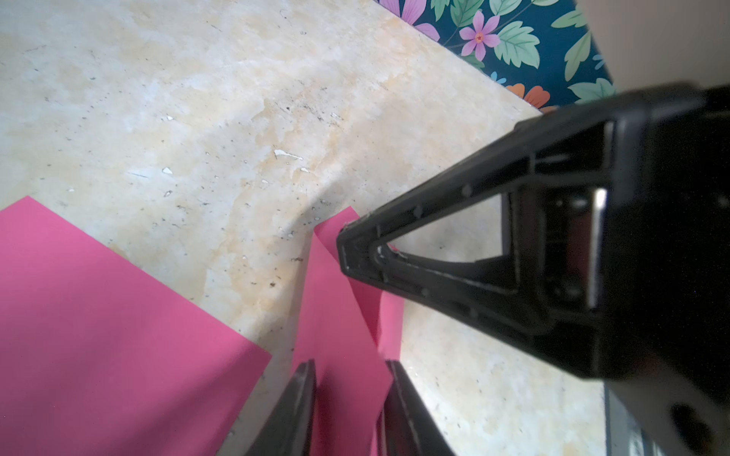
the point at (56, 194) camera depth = 134 millimeters
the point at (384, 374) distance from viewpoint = 73 millimeters
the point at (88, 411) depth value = 100 millimeters
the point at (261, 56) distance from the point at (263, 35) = 34 millimeters
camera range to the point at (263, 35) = 256 millimeters
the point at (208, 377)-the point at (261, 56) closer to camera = the point at (208, 377)
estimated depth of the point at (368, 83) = 270 millimeters
